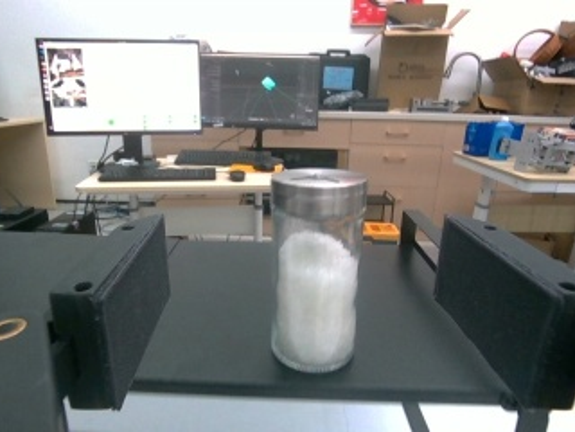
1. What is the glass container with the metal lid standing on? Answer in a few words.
A black table
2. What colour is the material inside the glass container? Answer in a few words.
White
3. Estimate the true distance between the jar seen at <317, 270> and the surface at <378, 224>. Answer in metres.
2.24
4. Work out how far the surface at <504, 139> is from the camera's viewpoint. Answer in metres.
1.74
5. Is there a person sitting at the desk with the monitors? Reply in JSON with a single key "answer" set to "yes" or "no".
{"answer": "no"}
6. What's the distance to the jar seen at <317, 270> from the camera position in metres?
0.20
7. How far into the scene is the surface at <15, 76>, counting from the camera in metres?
3.04
